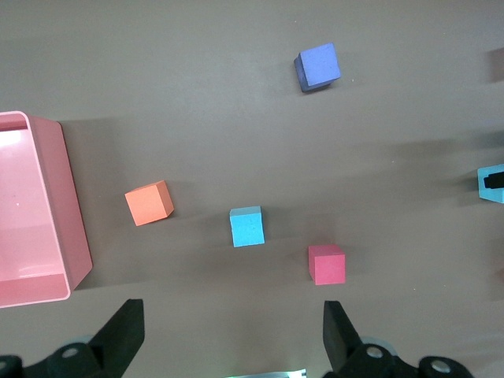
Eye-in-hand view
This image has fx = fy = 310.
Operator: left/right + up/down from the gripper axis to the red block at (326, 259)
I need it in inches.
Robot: 5.8 inches right; 4.0 inches down
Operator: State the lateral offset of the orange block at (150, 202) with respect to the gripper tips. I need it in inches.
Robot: 7.0 inches left
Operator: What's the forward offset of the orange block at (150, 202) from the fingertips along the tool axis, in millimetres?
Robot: 383 millimetres
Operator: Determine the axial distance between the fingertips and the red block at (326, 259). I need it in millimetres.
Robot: 408 millimetres
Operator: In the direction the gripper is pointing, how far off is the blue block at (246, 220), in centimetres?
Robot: 39.1 centimetres
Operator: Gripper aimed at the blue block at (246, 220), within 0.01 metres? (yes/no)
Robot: no
